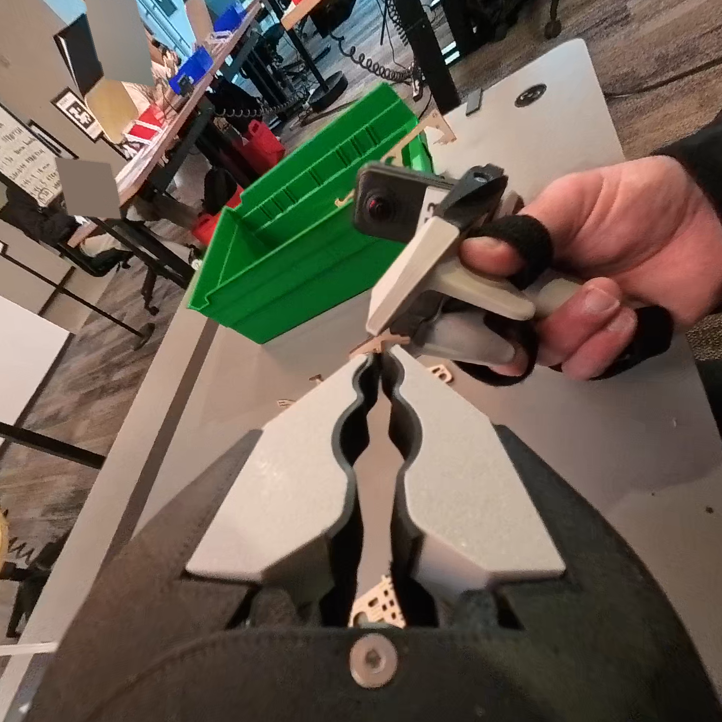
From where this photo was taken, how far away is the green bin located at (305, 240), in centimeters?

about 39.1 cm

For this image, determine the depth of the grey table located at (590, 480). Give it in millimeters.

about 218 mm

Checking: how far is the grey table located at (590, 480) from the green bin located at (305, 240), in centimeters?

about 31.7 cm

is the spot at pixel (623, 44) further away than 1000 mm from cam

yep

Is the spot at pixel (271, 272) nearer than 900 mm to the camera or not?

yep

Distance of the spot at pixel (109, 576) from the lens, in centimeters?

about 6.2 cm

